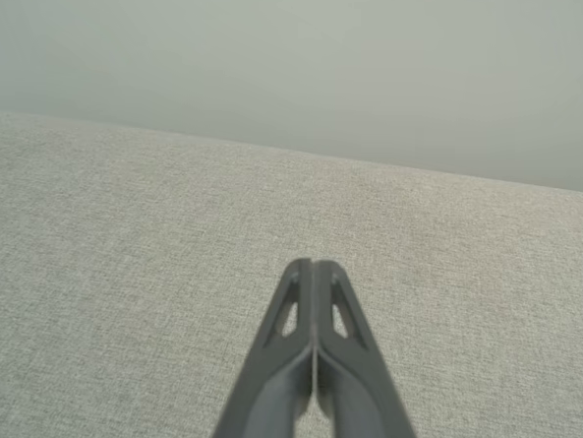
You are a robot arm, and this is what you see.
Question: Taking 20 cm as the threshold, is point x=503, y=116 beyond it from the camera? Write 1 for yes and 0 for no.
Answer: 1

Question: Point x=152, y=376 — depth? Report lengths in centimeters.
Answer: Around 22 cm.

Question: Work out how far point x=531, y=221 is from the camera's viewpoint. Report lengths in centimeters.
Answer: Approximately 36 cm.

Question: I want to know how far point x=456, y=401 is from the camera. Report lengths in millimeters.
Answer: Somewhere near 234 mm.

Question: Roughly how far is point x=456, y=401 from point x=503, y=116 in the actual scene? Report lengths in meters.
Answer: About 0.41 m.

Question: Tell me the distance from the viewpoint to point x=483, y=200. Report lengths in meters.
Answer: Estimated at 0.38 m.

